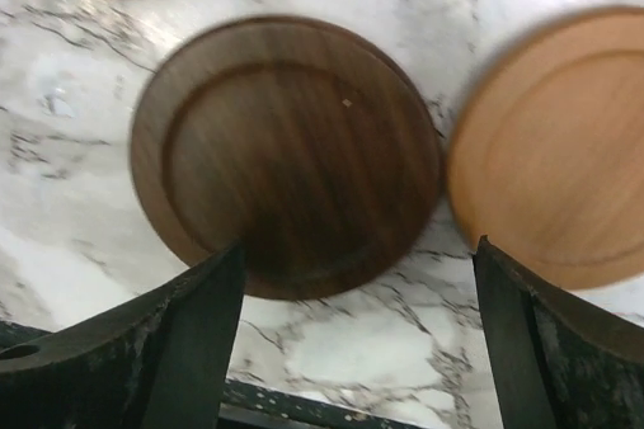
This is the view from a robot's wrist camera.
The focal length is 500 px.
### Estimate the distance from the fingertips to the tan wooden coaster located at (597, 141). Roughly is fine.
approx. 8 cm

### Which way is the dark wooden coaster located at (287, 152) from the gripper, left or right?
left

### From this vantage point, how far off is the dark wooden coaster located at (287, 152)? Roughly is fine.
approx. 14 cm

